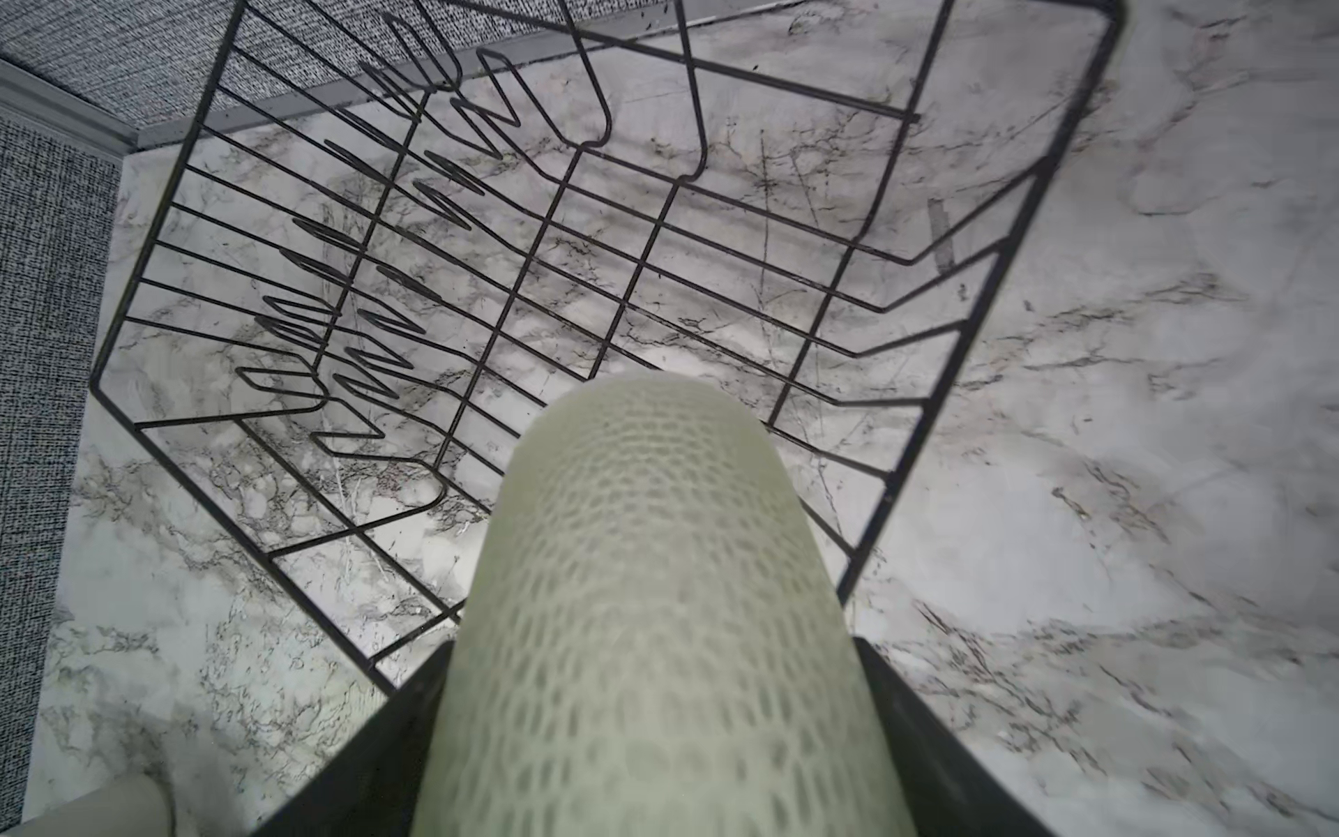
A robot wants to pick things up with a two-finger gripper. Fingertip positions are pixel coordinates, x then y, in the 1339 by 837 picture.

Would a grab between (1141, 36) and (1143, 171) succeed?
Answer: No

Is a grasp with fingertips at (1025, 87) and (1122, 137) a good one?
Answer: Yes

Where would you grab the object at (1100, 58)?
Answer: [[1049, 105], [1098, 115]]

